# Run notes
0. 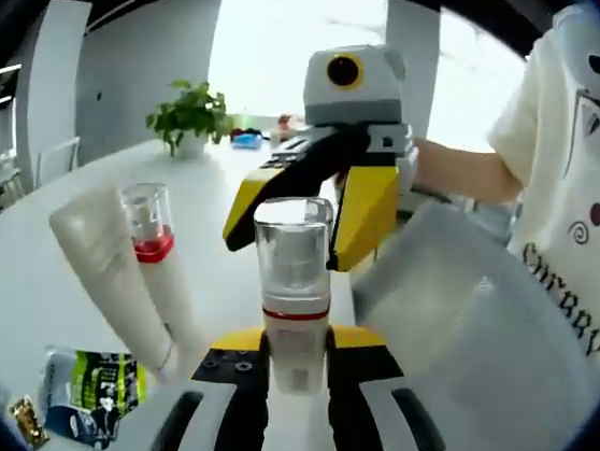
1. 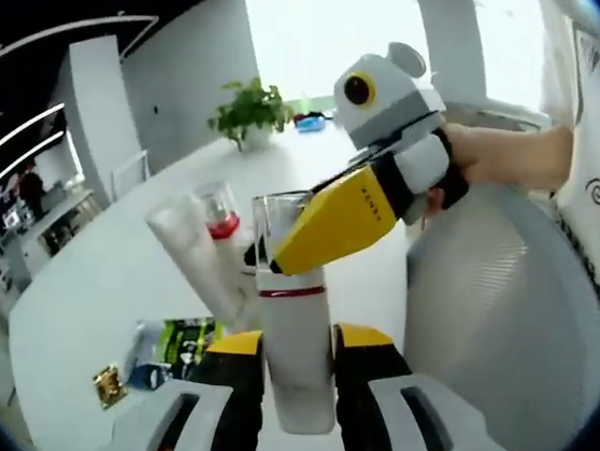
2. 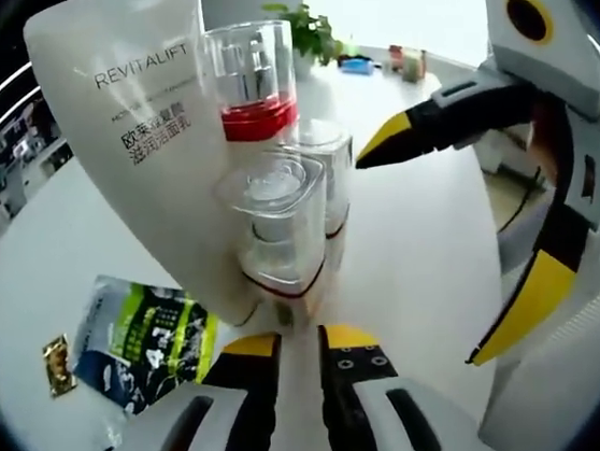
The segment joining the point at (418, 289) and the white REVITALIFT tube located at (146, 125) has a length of 7.6 in.
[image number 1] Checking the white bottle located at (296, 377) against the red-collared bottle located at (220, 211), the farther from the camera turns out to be the red-collared bottle.
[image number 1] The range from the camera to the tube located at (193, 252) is 7.3 in.
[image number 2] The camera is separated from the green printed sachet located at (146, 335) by 5.4 in.
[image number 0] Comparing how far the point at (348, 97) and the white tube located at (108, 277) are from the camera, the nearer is the white tube located at (108, 277).
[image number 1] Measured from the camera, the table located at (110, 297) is 12.9 in away.
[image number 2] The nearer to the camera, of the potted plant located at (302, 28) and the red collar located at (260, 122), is the red collar.
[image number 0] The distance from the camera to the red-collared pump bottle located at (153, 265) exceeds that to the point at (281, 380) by 1.9 in.
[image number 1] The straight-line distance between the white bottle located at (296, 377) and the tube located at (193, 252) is 5.6 in.
